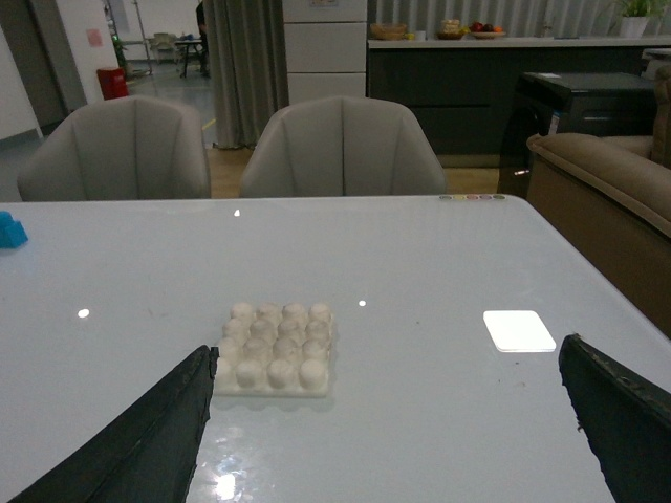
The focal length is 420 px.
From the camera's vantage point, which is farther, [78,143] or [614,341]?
[78,143]

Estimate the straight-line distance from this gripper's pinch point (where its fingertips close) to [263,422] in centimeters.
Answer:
33.6

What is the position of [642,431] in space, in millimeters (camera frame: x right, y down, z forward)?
(55, 32, 75)

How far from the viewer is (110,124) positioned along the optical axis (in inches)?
39.88

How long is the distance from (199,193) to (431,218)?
1.750 ft

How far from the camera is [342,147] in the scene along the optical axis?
100.0 cm

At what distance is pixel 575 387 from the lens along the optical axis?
0.093m

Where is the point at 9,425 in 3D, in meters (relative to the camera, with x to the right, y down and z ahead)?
(-0.308, 0.160, 0.391)

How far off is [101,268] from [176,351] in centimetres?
27.0

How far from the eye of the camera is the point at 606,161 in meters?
1.300

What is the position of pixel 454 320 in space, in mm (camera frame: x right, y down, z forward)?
(151, 81, 534)

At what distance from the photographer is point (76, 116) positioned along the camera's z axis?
102.1 centimetres

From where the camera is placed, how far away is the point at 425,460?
14.39 inches

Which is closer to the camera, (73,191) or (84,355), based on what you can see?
(84,355)

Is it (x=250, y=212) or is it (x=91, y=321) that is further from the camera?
(x=250, y=212)

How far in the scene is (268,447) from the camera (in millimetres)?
375

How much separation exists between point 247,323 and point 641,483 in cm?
47.6

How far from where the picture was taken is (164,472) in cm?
7.7

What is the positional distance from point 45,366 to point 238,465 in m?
0.264

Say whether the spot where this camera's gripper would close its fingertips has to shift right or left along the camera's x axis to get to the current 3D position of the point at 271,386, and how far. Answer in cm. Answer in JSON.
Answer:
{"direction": "left", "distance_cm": 7.6}

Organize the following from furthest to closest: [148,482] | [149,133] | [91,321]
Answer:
[149,133] > [91,321] > [148,482]

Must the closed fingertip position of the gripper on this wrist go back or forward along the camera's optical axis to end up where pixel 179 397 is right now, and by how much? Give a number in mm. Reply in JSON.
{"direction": "back", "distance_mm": 19}

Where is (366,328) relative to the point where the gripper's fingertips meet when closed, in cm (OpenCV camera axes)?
(2.9, 6.7, 41.8)

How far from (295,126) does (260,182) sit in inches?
6.81

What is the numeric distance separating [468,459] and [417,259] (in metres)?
0.351

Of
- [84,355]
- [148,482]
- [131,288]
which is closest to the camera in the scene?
[148,482]

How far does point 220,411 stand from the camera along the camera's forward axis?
409 millimetres
